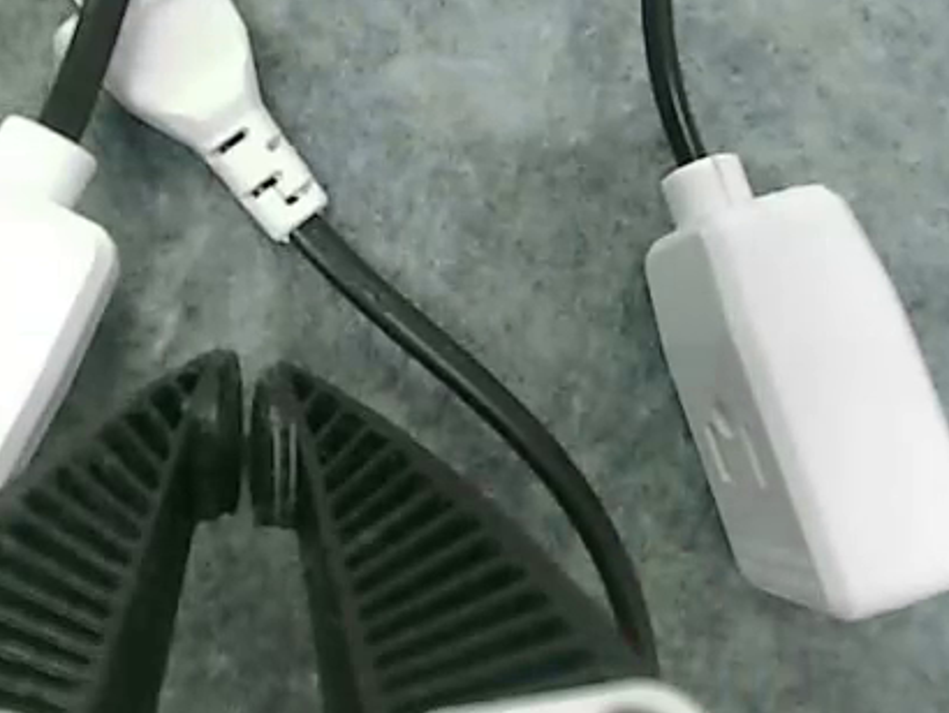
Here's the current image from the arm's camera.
Operator: Compute the depth of the plug located at (850, 510) in camera coordinates.
Robot: 12.1 cm
Operator: the plug located at (850, 510) how wide
Robot: 3.0 cm
Operator: Please tell me how long the plug located at (850, 510) is.
Robot: 5.7 cm
